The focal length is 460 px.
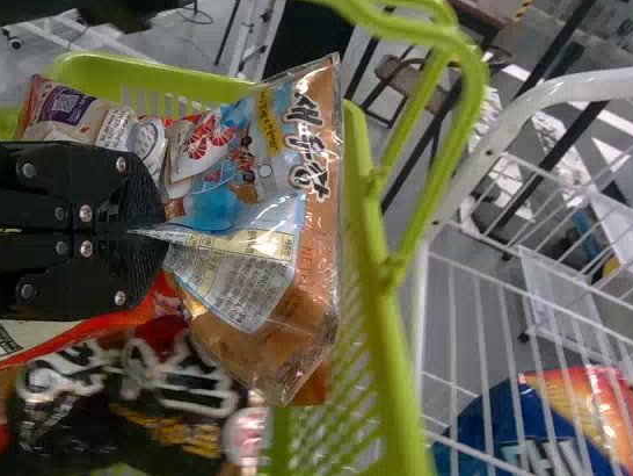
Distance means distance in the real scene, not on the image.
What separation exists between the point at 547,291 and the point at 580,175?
2.021m

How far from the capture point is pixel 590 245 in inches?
93.13

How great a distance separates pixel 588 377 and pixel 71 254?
0.398 meters

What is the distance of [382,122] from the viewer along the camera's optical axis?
2848mm

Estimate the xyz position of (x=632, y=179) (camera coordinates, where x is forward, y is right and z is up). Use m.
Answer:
(2.281, 1.600, 0.298)

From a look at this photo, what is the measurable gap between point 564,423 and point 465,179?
0.202 m

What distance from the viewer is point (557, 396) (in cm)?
36.3

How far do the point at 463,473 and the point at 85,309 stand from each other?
36.2 cm

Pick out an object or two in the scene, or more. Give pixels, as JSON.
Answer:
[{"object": "dark bag", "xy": [129, 418]}, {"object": "blue-and-orange snack bag", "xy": [249, 174]}]

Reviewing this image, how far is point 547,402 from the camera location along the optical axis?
1.165ft

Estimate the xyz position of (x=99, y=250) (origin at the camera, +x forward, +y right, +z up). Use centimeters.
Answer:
(14.3, -6.8, -0.4)

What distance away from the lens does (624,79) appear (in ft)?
0.936

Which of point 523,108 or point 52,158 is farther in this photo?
point 523,108

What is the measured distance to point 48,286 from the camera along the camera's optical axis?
4.79 inches

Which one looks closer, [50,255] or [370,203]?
[50,255]

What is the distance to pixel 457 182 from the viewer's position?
35.5 cm

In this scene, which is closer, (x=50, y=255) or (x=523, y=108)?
(x=50, y=255)

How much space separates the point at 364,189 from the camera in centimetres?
32.2
